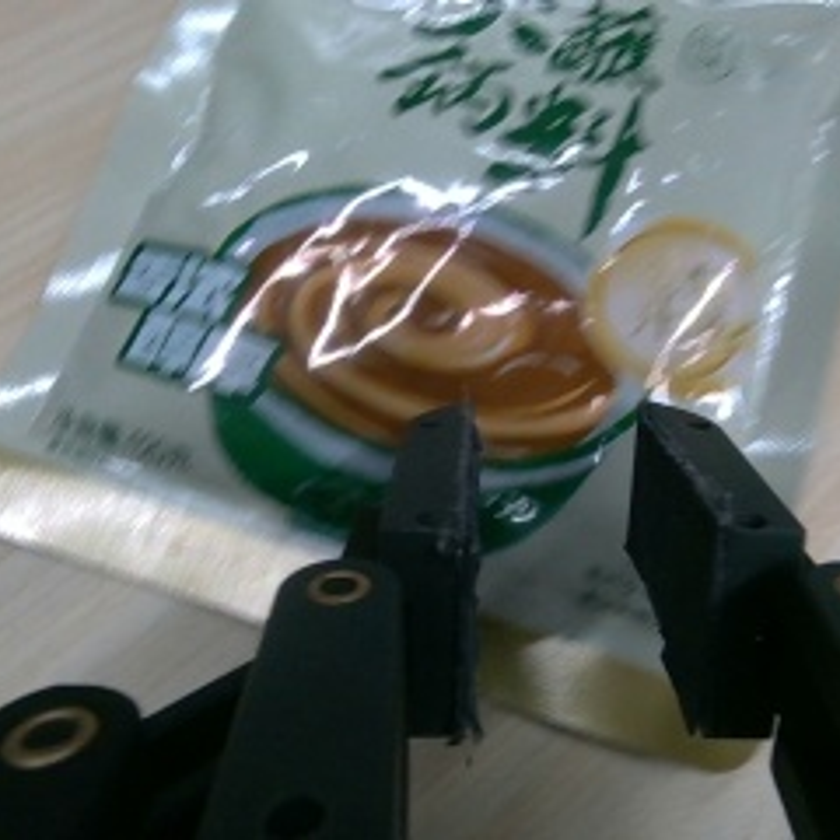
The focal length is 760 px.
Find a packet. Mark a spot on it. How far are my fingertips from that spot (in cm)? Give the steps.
Where the fingertips would meet: at (555, 471), depth ≈ 11.4 cm
Packet: at (502, 204), depth ≈ 12.3 cm
Ahead = object depth - fingertip depth = 12.3 - 11.4 = 0.9 cm
Right of the fingertips ≈ -0.8 cm
Down from the fingertips ≈ -4.2 cm
Total distance = √(ahead² + right² + down²) = √(0.9² + (-0.8)² + (-4.2)²) = 4.4 cm
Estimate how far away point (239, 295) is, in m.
0.120
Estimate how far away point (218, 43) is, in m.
0.146
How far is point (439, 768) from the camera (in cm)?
10.8
